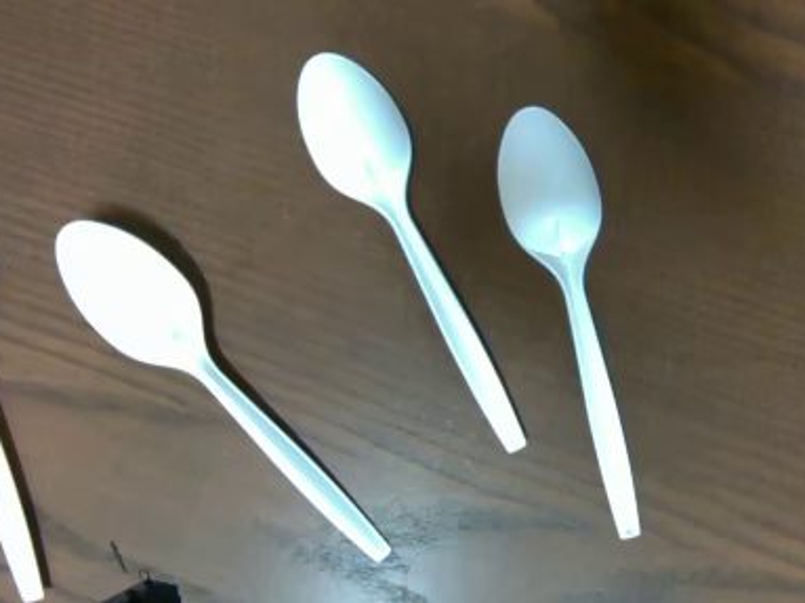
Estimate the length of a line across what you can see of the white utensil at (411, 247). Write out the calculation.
Real size ≈ 16.8 cm
Edge pixels: (315, 55), (513, 450)
Size in the image = √((513 − 315)² + (450 − 55)²) = 442 px
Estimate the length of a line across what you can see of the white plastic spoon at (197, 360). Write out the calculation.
Real size ≈ 17.5 cm
Edge pixels: (64, 227), (388, 551)
Size in the image = √((388 − 64)² + (551 − 227)²) = 458 px
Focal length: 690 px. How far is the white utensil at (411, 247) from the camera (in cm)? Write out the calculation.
Depth = focal length × real size ÷ size in the image = 690 × 16.8 ÷ 442 = 26.2 cm
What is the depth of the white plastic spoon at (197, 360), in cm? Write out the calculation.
Depth = focal length × real size ÷ size in the image = 690 × 17.5 ÷ 458 = 26.4 cm
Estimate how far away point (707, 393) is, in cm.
26.4
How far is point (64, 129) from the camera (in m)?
0.260
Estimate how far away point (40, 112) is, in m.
0.259
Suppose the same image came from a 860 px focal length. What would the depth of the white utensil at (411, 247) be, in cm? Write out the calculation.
Depth = focal length × real size ÷ size in the image = 860 × 16.8 ÷ 442 = 32.7 cm
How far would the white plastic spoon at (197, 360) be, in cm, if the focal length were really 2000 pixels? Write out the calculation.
Depth = focal length × real size ÷ size in the image = 2000 × 17.5 ÷ 458 = 76.4 cm
